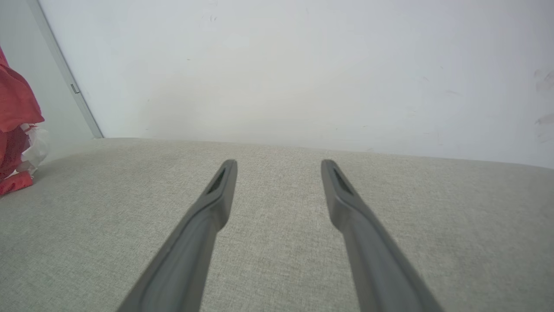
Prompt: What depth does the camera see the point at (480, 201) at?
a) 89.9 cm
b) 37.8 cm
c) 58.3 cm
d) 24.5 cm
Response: d)

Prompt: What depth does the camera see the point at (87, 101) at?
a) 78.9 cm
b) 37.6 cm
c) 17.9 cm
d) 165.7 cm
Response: a)

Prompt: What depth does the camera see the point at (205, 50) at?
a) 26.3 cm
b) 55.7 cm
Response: b)

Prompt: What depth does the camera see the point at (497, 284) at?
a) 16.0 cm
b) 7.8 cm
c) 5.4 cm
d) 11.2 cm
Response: a)

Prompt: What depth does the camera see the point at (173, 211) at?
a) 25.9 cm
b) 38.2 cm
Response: a)

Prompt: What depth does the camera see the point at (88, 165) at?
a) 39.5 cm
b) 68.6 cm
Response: a)

